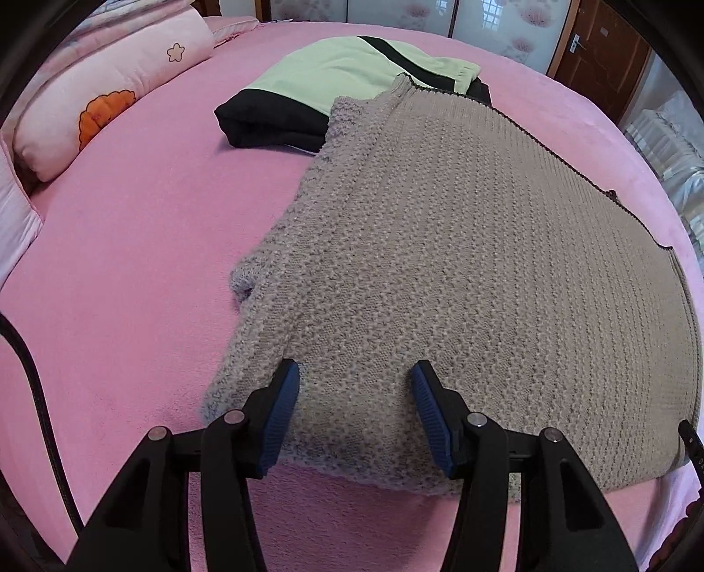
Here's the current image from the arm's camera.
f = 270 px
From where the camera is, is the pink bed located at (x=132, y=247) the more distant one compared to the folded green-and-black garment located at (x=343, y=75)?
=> No.
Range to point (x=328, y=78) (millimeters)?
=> 191 millimeters.
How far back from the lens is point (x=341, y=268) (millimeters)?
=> 123 millimeters.
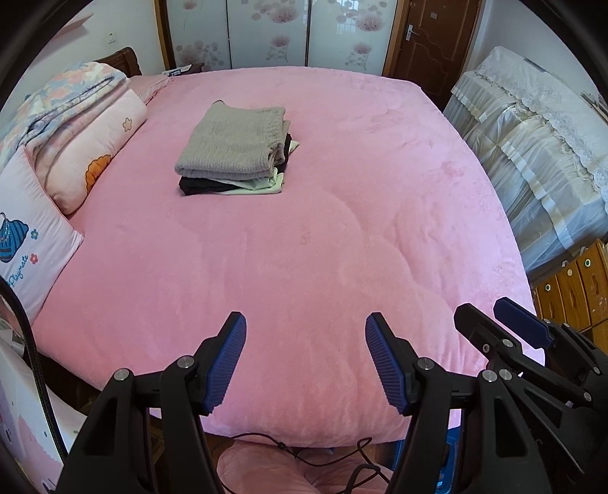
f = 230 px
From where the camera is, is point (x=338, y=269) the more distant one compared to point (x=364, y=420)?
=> Yes.
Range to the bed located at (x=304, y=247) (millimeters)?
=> 441 millimeters.
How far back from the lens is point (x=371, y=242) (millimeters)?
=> 458 millimeters.
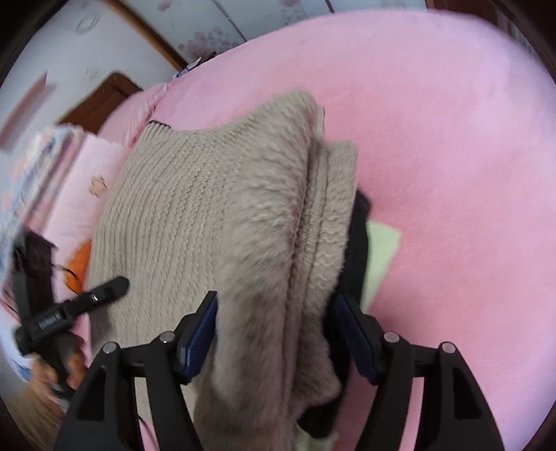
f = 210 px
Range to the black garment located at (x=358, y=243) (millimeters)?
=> 140 millimeters.
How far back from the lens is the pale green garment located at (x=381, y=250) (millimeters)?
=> 153 millimeters.
